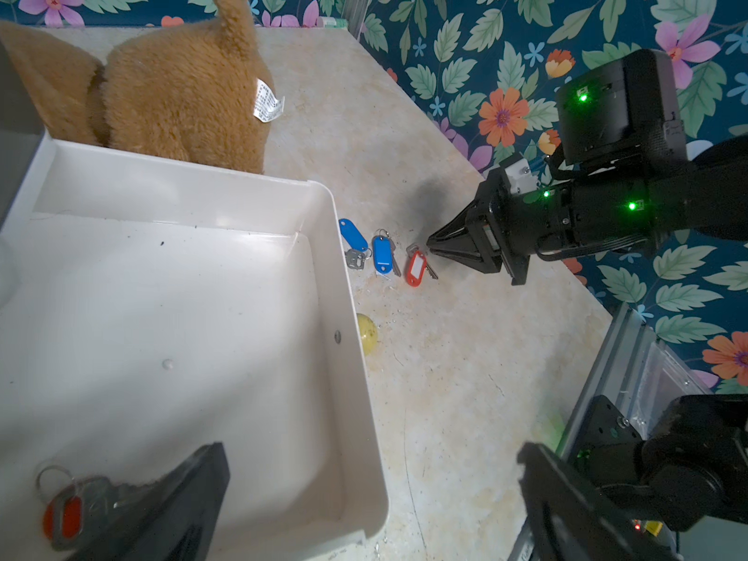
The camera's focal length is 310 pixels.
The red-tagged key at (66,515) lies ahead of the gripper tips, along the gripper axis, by 18 mm.
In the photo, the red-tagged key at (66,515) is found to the left of the gripper.
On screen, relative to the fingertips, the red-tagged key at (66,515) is lower.
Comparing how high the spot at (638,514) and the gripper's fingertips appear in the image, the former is lower.
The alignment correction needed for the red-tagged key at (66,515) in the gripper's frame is 139 mm to the left and 61 mm down.
